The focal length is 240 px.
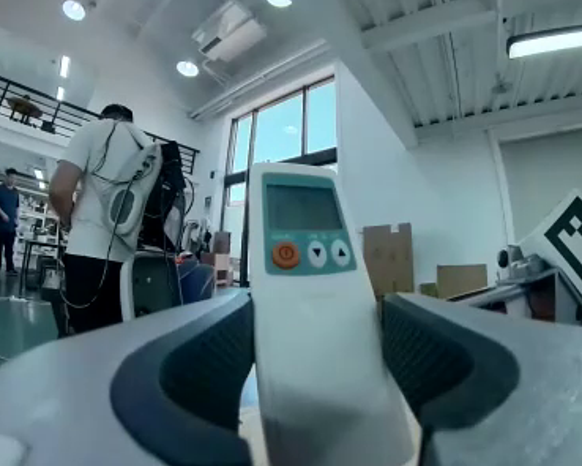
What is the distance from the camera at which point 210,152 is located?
5920 mm

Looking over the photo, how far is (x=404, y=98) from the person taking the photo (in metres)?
2.12

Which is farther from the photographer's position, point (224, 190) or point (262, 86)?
point (224, 190)

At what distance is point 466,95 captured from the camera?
1.90 meters

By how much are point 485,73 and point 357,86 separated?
2.29 meters

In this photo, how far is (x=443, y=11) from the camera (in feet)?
3.07

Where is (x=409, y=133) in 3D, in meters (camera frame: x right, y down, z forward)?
(1.458, -1.182, 2.526)

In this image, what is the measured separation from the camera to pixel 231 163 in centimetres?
573.0

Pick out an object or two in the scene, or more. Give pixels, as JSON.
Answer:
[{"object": "white remote control", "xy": [319, 324]}]

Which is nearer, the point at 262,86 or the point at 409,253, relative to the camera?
the point at 409,253

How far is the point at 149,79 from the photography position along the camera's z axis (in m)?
4.84

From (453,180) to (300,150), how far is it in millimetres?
2825

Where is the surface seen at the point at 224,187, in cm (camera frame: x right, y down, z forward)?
(-163.6, -108.0, 570.9)

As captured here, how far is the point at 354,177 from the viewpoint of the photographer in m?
3.43

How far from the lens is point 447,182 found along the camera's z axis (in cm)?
261.8

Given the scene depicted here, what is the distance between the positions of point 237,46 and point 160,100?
263.5 cm

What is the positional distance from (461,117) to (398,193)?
132.6 centimetres

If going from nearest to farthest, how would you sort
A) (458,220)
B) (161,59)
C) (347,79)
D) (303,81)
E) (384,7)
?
(384,7) → (458,220) → (347,79) → (303,81) → (161,59)
